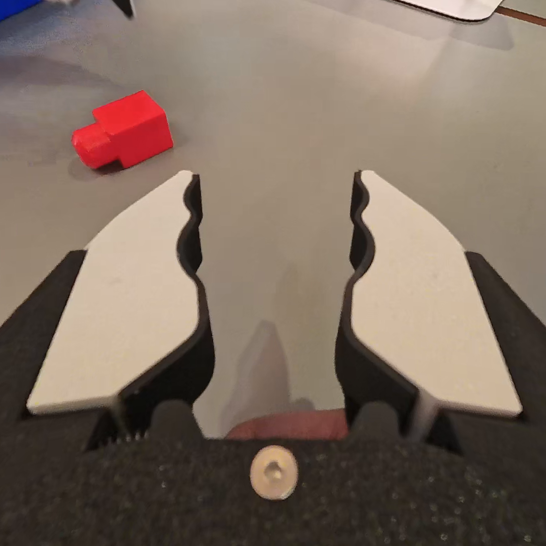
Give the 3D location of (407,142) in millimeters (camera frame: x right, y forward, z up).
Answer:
(101, 277, 100)

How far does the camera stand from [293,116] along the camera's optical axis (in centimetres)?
29.0

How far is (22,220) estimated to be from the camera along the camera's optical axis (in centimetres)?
23.7

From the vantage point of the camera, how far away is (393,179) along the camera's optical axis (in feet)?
0.852

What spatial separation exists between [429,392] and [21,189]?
272 millimetres

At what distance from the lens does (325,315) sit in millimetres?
212

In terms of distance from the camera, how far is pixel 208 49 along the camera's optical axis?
334 millimetres

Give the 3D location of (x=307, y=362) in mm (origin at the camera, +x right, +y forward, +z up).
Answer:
(17, 200, -40)

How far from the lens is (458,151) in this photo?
274mm

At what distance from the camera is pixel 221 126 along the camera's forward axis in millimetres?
282

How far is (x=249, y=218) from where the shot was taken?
0.791 ft

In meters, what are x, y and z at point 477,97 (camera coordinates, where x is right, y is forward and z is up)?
(0.173, 0.305, 0.151)

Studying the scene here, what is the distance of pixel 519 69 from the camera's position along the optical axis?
32.7 centimetres
